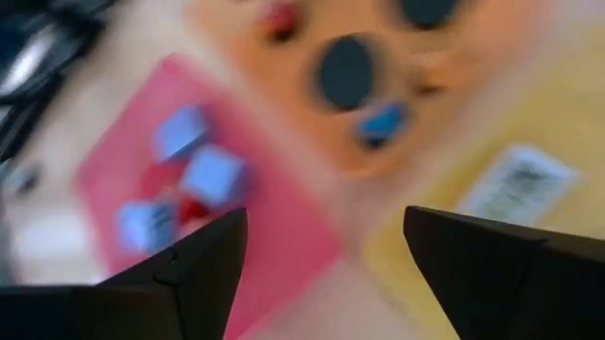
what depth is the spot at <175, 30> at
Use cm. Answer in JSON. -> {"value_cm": 40.9}
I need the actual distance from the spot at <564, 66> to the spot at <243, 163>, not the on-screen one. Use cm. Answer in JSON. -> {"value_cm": 25.5}
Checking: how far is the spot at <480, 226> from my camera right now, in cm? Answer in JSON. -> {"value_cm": 7.8}
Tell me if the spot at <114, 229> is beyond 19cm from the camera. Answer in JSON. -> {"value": true}
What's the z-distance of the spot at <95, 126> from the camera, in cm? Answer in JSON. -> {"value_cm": 45.1}
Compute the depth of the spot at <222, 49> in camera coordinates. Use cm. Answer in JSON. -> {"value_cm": 36.2}
